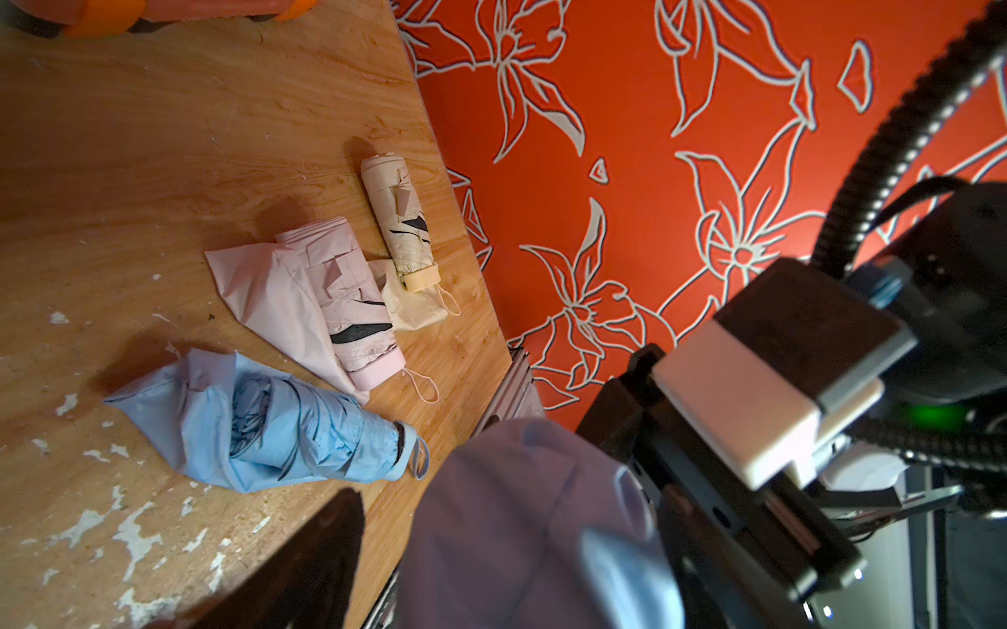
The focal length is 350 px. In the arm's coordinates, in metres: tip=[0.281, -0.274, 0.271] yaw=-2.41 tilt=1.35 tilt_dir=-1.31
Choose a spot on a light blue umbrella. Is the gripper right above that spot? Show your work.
Light blue umbrella: at (293, 431)
Going straight down, the gripper lands at: (91, 531)
Offset right in the picture ≈ 0.061 m
Offset up in the picture ≈ 0.058 m
Picture right, in the arm's axes = (cos(yaw), sin(yaw)) = (cos(-2.41), sin(-2.41)) = (-0.744, -0.668)
Picture up, in the arm's axes = (-sin(yaw), cos(yaw)) = (0.668, -0.744)
Move = offset right × picture right + offset up × picture up = 0.061 × (-0.744, -0.668) + 0.058 × (0.668, -0.744) = (-0.007, -0.084) m
Goal = tip + move = (0.281, -0.274) + (-0.007, -0.084) = (0.274, -0.358) m
Length of the move = √((-0.007)² + (-0.084)²) = 0.084 m
Lined up (within 0.02 m)? 0.084 ≥ 0.02, so no
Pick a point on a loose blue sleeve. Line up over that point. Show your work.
Loose blue sleeve: at (164, 402)
Going straight down, the gripper lands at: (91, 531)
Offset right in the picture ≈ -0.009 m (as if seen from straight overhead; perspective puts the point's pixel right of the landing spot)
Offset up in the picture ≈ 0.059 m
Picture right, in the arm's axes = (cos(yaw), sin(yaw)) = (cos(-2.41), sin(-2.41)) = (-0.744, -0.668)
Picture up, in the arm's axes = (-sin(yaw), cos(yaw)) = (0.668, -0.744)
Move = offset right × picture right + offset up × picture up = -0.009 × (-0.744, -0.668) + 0.059 × (0.668, -0.744) = (0.046, -0.038) m
Goal = tip + move = (0.281, -0.274) + (0.046, -0.038) = (0.327, -0.312) m
Length of the move = √(0.046² + (-0.038)²) = 0.060 m
Lined up before moving (within 0.02 m)? 0.060 ≥ 0.02, so no
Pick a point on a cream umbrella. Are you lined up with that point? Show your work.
Cream umbrella: at (400, 218)
Going straight down, the gripper lands at: (91, 531)
Offset right in the picture ≈ 0.115 m
Offset up in the picture ≈ 0.309 m
Picture right, in the arm's axes = (cos(yaw), sin(yaw)) = (cos(-2.41), sin(-2.41)) = (-0.744, -0.668)
Picture up, in the arm's axes = (-sin(yaw), cos(yaw)) = (0.668, -0.744)
Move = offset right × picture right + offset up × picture up = 0.115 × (-0.744, -0.668) + 0.309 × (0.668, -0.744) = (0.121, -0.307) m
Goal = tip + move = (0.281, -0.274) + (0.121, -0.307) = (0.402, -0.581) m
Length of the move = √(0.121² + (-0.307)²) = 0.330 m
Lined up (within 0.02 m)? 0.330 ≥ 0.02, so no
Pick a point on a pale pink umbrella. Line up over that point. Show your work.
Pale pink umbrella: at (354, 316)
Going straight down, the gripper lands at: (91, 531)
Offset right in the picture ≈ 0.090 m
Offset up in the picture ≈ 0.166 m
Picture right, in the arm's axes = (cos(yaw), sin(yaw)) = (cos(-2.41), sin(-2.41)) = (-0.744, -0.668)
Picture up, in the arm's axes = (-sin(yaw), cos(yaw)) = (0.668, -0.744)
Move = offset right × picture right + offset up × picture up = 0.090 × (-0.744, -0.668) + 0.166 × (0.668, -0.744) = (0.044, -0.184) m
Goal = tip + move = (0.281, -0.274) + (0.044, -0.184) = (0.325, -0.458) m
Length of the move = √(0.044² + (-0.184)²) = 0.189 m
Lined up before moving (within 0.02 m)? 0.189 ≥ 0.02, so no
